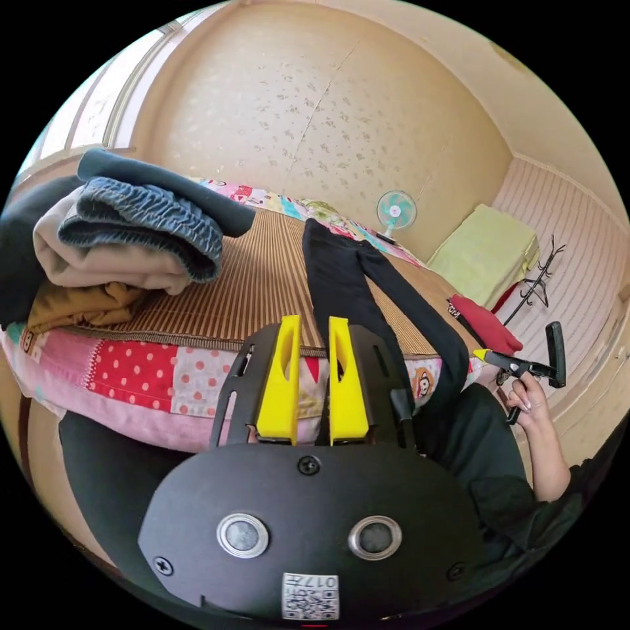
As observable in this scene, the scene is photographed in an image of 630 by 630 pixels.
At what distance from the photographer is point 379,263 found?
769 mm

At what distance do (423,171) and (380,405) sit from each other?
241.5cm

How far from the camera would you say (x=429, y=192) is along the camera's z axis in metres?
1.601

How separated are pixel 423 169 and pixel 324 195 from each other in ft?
3.880

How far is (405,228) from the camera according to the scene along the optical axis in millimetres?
1532

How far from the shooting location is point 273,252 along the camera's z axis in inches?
18.78

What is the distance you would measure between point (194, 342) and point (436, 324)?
1.862ft

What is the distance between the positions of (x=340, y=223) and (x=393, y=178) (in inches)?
36.66

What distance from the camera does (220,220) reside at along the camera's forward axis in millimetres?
226

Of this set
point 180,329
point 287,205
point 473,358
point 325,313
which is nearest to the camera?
point 180,329

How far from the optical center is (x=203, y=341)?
196 mm

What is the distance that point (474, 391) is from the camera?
1.344 feet

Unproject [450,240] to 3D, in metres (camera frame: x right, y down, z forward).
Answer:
(1.819, -1.106, 2.025)

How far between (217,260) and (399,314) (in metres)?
0.475

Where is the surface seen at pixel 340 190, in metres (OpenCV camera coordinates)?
(0.215, -1.242, 1.505)

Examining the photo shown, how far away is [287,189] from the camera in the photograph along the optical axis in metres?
1.410

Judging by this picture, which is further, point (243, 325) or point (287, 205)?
point (287, 205)

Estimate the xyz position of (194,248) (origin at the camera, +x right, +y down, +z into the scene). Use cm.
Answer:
(-14.2, -8.3, 17.4)

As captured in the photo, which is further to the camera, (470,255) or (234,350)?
(470,255)

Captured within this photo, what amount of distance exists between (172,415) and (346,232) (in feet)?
4.129

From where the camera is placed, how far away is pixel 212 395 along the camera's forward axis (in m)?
0.181

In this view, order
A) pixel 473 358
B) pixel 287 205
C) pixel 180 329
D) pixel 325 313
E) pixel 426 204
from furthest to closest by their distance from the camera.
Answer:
pixel 426 204 > pixel 287 205 > pixel 473 358 > pixel 325 313 > pixel 180 329

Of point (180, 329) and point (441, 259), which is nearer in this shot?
point (180, 329)
